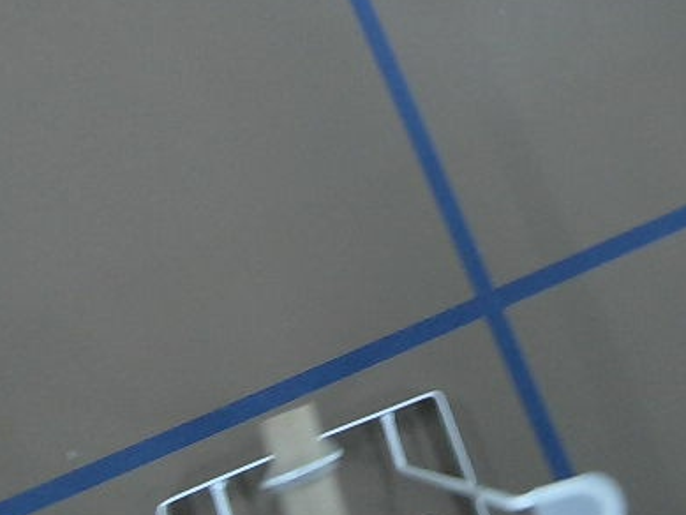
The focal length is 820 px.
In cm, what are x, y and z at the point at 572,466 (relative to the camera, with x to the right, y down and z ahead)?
(10.6, 9.6, 37.7)

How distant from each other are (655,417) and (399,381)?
122 mm

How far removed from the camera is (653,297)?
0.39 m

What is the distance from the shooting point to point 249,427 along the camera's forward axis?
0.38 metres

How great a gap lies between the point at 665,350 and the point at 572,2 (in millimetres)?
182

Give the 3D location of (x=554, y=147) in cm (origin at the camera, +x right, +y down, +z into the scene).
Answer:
(10.6, -5.5, 40.2)

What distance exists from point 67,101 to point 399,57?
0.16 meters

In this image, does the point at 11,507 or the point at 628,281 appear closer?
the point at 11,507

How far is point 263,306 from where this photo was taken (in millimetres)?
385

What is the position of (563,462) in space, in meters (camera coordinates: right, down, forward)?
(0.101, 0.094, 0.377)

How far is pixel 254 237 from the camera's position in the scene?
39.0 cm

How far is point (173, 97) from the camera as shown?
0.40 meters

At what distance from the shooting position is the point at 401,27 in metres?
0.41

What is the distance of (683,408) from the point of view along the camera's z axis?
385 millimetres

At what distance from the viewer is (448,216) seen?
0.39m

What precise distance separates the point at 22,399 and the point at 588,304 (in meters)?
0.27

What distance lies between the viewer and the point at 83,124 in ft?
1.30

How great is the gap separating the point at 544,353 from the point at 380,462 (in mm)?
92

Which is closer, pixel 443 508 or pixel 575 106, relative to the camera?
pixel 443 508

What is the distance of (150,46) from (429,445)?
0.23 meters

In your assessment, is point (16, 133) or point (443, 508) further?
point (16, 133)
